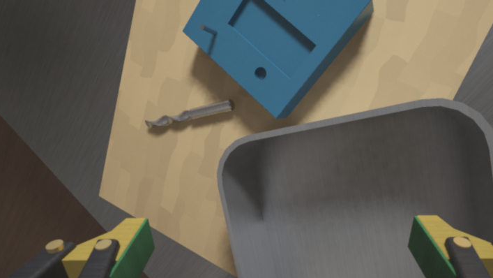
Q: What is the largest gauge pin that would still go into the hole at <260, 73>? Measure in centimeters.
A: Around 1.2 cm.
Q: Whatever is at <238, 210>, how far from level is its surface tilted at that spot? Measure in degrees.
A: Around 90°.
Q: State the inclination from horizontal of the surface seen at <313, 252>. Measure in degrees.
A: Around 0°.
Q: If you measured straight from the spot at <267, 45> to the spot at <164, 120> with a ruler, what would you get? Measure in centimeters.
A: Around 15.7 cm.
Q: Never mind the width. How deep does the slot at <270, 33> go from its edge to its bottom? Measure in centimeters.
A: Around 0.7 cm.
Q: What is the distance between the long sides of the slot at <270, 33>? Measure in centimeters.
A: Around 3.7 cm.
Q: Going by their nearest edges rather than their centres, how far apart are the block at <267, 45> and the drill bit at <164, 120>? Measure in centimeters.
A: Around 2.5 cm.
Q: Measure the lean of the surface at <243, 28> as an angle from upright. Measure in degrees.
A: Around 90°.
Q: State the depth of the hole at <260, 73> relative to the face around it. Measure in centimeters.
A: Around 0.7 cm.
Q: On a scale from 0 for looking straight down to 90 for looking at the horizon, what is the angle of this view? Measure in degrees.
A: Around 26°.
